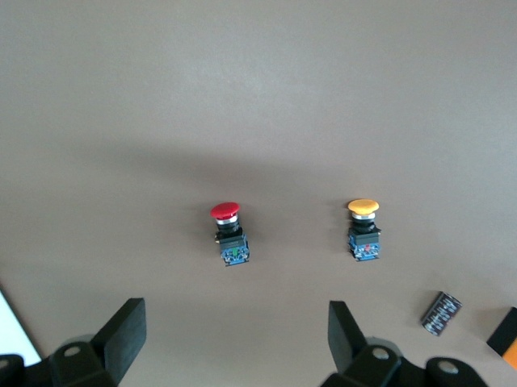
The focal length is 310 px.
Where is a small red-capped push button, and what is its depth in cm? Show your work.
Location: (223, 211)
Edges: (210, 211), (237, 211)
Size in the image = 237 - 210 = 27 px
True size ≈ 3.6 cm
Depth = focal length × true size / size in the image = 310 × 3.6 / 27 = 41.3 cm
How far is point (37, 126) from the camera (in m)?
0.377
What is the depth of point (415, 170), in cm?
43.0
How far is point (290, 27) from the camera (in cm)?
37.4
